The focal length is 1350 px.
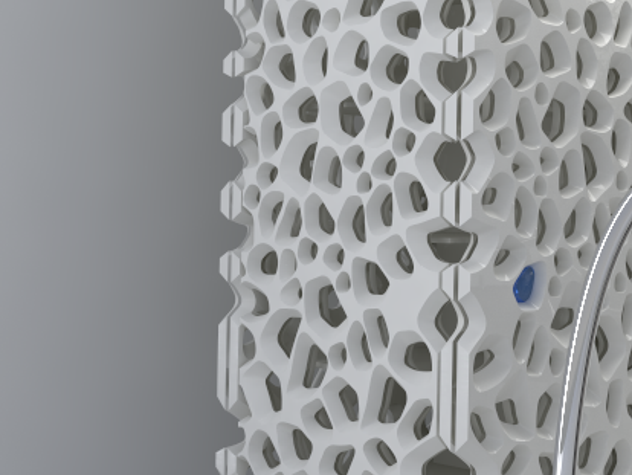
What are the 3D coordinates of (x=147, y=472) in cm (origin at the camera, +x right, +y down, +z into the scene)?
(-77, 108, 629)

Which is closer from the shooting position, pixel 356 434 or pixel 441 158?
pixel 356 434

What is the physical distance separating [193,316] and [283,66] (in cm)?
176

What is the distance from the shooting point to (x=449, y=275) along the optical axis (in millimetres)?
4391

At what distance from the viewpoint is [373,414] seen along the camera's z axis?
4.69m

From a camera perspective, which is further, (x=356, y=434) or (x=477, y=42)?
(x=356, y=434)

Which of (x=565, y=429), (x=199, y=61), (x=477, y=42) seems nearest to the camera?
(x=565, y=429)

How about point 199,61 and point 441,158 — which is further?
point 199,61

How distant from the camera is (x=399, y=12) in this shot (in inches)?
181

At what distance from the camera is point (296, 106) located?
498 centimetres

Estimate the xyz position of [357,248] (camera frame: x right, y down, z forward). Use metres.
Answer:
(0.15, 0.04, 4.72)

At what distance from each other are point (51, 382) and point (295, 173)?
167cm

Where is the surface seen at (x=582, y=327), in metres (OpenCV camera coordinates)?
(0.65, 0.22, 3.28)

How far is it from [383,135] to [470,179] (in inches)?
16.9

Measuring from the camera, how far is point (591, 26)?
4.88 m

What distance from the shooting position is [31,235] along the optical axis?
230 inches

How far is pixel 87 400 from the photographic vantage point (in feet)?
19.9

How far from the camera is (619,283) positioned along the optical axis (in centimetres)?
496

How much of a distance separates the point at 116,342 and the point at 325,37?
202cm

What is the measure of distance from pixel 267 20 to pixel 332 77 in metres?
0.44

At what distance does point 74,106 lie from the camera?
5.95 metres

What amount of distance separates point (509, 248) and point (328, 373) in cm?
80

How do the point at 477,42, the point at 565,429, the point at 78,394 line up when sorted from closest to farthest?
1. the point at 565,429
2. the point at 477,42
3. the point at 78,394
